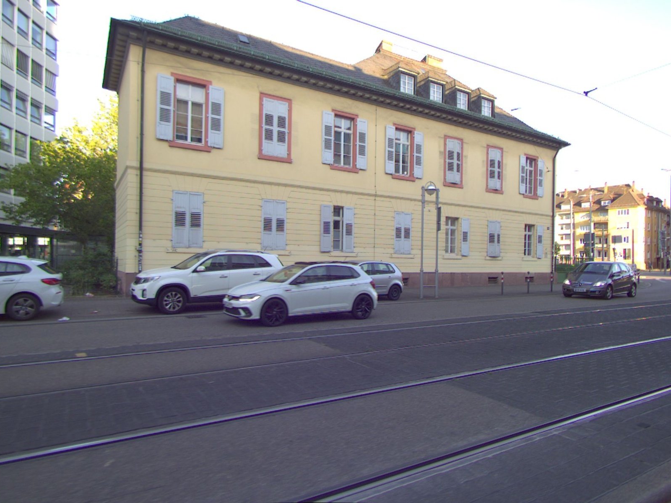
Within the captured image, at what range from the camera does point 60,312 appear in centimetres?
1028

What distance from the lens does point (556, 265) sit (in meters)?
28.6

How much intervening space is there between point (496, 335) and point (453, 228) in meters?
16.4

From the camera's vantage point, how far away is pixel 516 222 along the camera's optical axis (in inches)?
1022

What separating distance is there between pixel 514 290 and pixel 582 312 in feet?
28.6

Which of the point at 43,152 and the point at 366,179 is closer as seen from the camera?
the point at 366,179

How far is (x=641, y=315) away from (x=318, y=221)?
464 inches

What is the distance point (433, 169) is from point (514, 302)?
9828 millimetres

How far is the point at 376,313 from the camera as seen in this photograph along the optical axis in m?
11.1

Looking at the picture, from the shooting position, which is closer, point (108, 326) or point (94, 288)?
point (108, 326)

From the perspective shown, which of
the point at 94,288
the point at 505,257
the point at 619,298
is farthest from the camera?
the point at 505,257

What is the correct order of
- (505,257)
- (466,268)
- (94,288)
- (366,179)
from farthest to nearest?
(505,257) > (466,268) > (366,179) > (94,288)

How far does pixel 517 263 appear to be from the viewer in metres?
26.1

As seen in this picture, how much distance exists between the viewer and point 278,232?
56.8 feet

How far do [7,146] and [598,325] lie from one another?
40.8 meters

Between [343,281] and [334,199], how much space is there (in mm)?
8772

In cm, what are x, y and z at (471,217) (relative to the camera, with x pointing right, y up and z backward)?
(770, 184, -2380)

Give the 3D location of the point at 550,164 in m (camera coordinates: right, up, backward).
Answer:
(14.18, 5.52, -27.94)

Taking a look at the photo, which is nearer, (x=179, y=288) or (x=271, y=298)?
(x=271, y=298)

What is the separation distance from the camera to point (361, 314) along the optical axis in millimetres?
11160

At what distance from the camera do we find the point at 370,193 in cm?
1990

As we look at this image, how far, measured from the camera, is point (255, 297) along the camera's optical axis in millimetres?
9760

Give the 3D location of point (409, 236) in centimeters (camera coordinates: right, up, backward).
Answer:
(374, 72, -2125)
